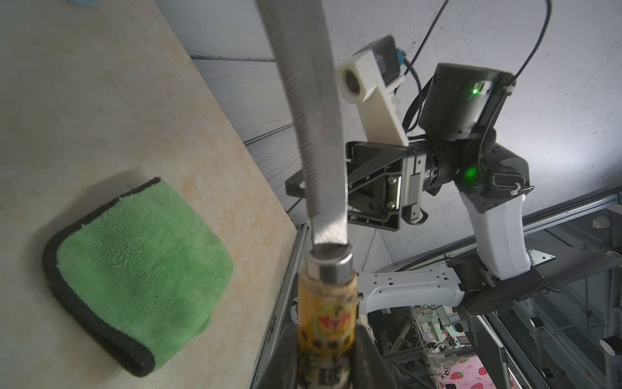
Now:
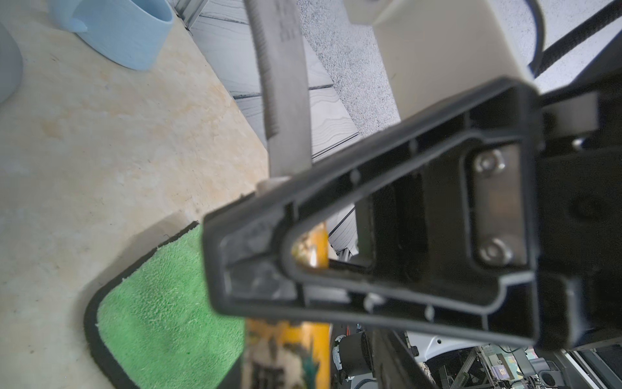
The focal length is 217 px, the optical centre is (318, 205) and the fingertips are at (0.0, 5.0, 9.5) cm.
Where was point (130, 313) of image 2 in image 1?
[92, 259]
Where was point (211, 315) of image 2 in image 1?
[178, 265]
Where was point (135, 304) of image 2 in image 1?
[97, 250]
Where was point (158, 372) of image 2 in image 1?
[126, 312]
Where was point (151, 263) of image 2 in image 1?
[113, 212]
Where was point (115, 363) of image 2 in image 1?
[81, 302]
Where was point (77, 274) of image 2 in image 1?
[27, 217]
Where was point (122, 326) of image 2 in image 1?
[84, 270]
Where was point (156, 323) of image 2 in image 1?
[121, 269]
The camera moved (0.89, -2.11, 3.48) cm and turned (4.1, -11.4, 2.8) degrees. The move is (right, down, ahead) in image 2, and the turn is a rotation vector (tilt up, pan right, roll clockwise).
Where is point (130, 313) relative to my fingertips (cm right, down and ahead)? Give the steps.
Same point in image 1: (92, 259)
Lens distortion: small, but non-square pixels can throw off triangulation
Depth: about 18.4 cm
Right of the camera: about -16.0 cm
Down from the camera: about 8.5 cm
Offset = (right, down, depth) - fingertips = (-16.0, 8.5, 18.4) - (0.0, 5.0, 9.5) = (-16.0, 3.5, 8.9) cm
Is that point where the fingertips would close? no
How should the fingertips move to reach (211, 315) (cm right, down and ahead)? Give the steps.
Same point in image 1: (178, 265)
Lens distortion: small
Without the rotation = (178, 265) rotated by (-4.1, 11.4, -2.8) degrees = (234, 281)
Shift in y = 281 - 315 = -34 px
Pixels from centre = 281 - 205 = 76 px
Depth = (focal length * move down - pixels from centre * move ahead) / shift = (217 * (-2.11) - 76 * 3.48) / (-34) = (-457.87 - 264.48) / (-34) = -722.35 / (-34) = 21.2 cm
Right of the camera: about -10.5 cm
Down from the camera: about 10.0 cm
Offset = (right, down, depth) - fingertips = (-10.5, 10.0, 21.2) - (0.0, 5.0, 9.5) = (-10.5, 5.0, 11.7) cm
Is that point where the fingertips would close? no
